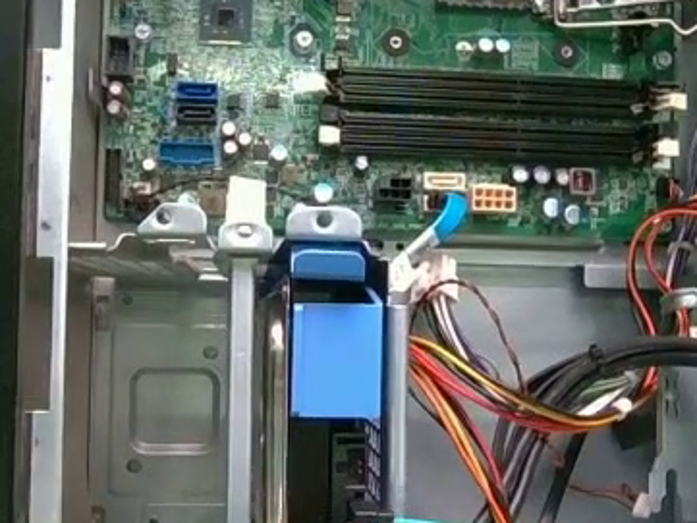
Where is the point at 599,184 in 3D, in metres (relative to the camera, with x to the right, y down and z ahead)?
(0.109, -0.033, 0.337)

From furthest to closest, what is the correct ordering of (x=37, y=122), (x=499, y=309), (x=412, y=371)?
1. (x=499, y=309)
2. (x=412, y=371)
3. (x=37, y=122)

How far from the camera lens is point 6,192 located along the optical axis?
15.3 cm

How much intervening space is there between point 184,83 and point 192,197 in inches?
1.83

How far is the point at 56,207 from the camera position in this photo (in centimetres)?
16.0

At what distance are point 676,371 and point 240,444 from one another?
0.621 ft

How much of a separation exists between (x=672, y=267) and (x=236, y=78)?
199 millimetres

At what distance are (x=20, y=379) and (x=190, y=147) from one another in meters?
0.17

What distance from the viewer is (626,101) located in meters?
0.34

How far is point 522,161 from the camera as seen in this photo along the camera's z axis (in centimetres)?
33.0

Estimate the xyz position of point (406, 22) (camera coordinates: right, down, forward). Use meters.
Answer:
(0.025, -0.102, 0.331)

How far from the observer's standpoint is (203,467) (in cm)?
32.1

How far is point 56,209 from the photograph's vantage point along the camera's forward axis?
160 mm

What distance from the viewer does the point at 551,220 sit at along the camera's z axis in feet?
1.08

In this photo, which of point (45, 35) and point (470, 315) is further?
point (470, 315)

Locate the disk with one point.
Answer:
(336, 359)

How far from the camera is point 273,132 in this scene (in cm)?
31.9

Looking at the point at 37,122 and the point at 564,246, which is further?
the point at 564,246
